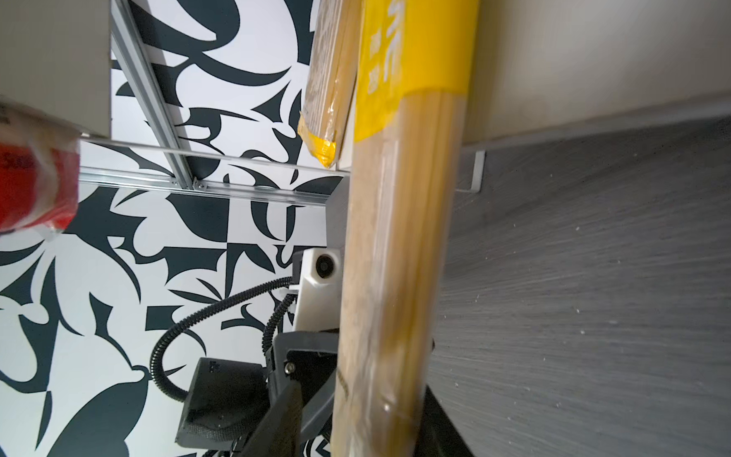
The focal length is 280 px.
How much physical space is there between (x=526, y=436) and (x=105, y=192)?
981 millimetres

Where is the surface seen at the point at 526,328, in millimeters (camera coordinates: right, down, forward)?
(142, 84, 251)

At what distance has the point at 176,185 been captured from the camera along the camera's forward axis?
2.494 feet

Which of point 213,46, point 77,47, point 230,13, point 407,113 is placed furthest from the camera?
point 213,46

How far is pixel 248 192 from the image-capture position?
2.763 ft

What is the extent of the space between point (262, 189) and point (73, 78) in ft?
2.401

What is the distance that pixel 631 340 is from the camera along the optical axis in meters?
0.185

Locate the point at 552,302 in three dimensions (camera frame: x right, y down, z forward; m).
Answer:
(0.152, 0.057, 0.232)

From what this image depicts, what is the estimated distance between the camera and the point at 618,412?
0.616 feet

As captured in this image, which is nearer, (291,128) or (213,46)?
(213,46)

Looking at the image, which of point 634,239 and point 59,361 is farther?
point 59,361

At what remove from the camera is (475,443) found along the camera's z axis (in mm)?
293

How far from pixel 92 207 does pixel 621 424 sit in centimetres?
102.0

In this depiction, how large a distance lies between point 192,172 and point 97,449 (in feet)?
2.071

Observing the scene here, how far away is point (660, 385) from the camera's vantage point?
17.0 centimetres

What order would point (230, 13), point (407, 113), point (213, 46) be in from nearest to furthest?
point (407, 113), point (230, 13), point (213, 46)

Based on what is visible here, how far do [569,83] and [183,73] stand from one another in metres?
0.561

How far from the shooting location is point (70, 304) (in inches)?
24.72

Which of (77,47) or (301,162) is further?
(301,162)

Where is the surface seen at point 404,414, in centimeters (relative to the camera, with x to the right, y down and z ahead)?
(1.0, 4.4, 7.0)

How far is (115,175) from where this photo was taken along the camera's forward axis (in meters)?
0.709

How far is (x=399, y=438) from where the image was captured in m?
0.071
